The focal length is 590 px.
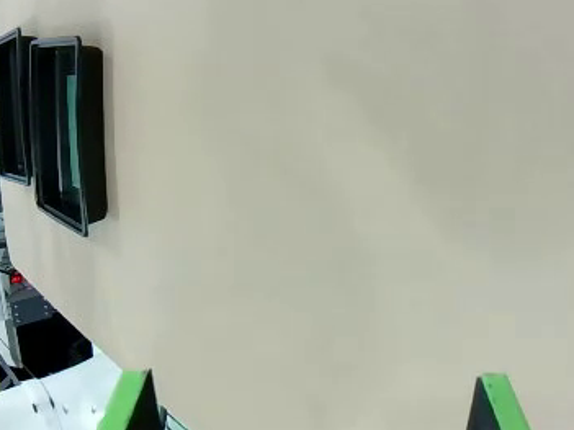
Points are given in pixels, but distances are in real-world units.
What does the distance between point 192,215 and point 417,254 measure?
20.5 cm

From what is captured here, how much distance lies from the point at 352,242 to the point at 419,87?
95mm

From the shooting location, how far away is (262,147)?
36.4 centimetres

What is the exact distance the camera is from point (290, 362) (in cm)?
38.2

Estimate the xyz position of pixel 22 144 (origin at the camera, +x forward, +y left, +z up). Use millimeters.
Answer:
(708, 346, 92)

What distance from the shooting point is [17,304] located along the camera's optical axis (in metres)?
1.861

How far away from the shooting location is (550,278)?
23.4 cm

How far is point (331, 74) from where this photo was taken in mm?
310

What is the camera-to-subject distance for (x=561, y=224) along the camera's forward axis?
22.6 centimetres

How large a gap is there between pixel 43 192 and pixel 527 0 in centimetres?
55.4

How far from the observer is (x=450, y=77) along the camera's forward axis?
0.256 m

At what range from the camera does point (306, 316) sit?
1.183ft

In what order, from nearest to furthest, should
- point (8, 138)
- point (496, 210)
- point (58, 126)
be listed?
point (496, 210), point (58, 126), point (8, 138)

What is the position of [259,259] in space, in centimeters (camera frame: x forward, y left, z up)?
(38.6, 1.8, -2.9)

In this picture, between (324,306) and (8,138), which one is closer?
(324,306)

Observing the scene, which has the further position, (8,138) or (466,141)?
(8,138)

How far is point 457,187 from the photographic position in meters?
0.264

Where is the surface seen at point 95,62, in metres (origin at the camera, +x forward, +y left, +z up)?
(0.508, 0.177, 0.140)

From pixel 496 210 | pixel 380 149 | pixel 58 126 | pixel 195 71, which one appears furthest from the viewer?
pixel 58 126

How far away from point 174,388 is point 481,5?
0.424 metres

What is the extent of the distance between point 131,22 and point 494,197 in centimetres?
34.6

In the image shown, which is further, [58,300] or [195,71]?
[58,300]

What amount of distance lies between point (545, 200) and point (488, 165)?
31 millimetres
